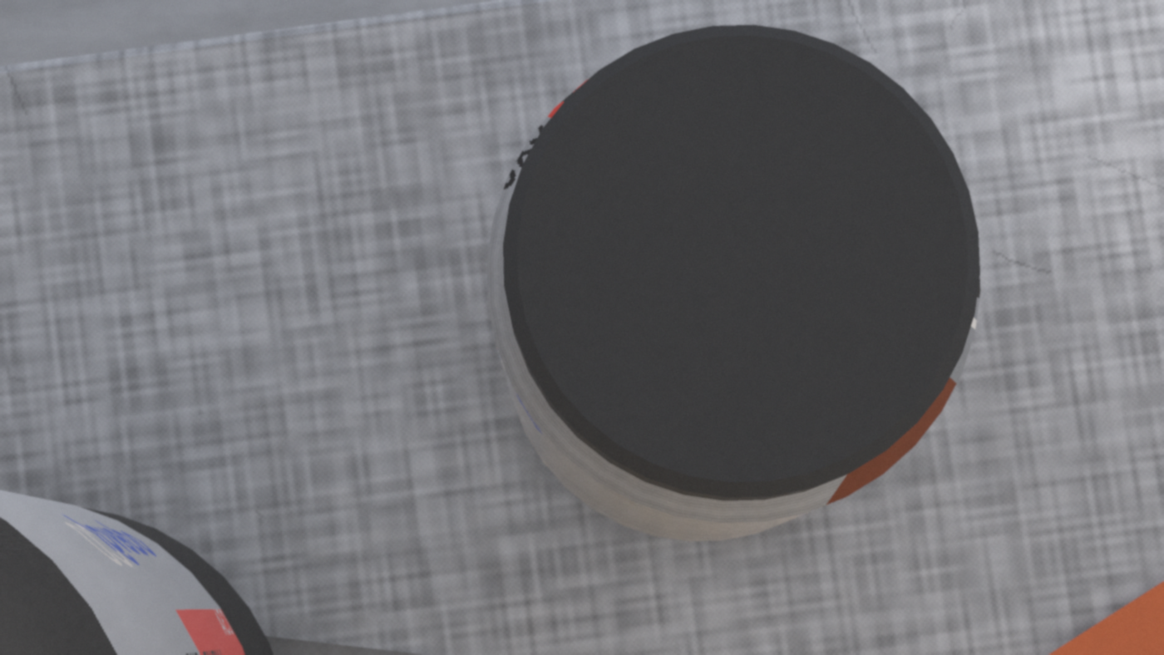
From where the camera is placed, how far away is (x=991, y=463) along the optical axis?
1.558 feet

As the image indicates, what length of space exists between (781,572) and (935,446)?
0.037m

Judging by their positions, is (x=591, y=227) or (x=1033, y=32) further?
(x=1033, y=32)

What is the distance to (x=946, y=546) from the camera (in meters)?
0.473

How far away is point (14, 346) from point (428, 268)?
0.079 meters

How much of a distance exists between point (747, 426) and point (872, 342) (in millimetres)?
21

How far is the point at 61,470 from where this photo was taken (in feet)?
1.556

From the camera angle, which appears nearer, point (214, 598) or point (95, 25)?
point (214, 598)

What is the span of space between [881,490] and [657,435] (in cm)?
13.6

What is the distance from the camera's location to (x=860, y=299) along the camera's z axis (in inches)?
13.75

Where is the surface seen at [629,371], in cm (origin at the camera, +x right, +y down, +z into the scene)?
(0.7, 0.6, 34.8)

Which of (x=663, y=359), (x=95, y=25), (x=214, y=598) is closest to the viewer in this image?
(x=663, y=359)

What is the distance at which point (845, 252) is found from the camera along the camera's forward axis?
1.148 ft

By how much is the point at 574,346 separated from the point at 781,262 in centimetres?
3.1

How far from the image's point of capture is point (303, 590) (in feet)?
1.549

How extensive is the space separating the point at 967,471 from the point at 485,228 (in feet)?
0.331

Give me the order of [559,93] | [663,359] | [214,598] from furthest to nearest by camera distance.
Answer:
[559,93] → [214,598] → [663,359]

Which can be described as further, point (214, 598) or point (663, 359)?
point (214, 598)

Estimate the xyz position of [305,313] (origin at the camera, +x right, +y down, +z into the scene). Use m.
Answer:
(-0.052, -0.003, 0.478)

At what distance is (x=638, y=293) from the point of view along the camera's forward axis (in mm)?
349

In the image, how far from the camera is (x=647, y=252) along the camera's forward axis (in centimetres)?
35.0

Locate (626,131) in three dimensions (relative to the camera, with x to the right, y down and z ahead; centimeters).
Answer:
(0.6, -2.7, 35.2)

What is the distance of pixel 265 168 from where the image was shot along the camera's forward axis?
0.481m
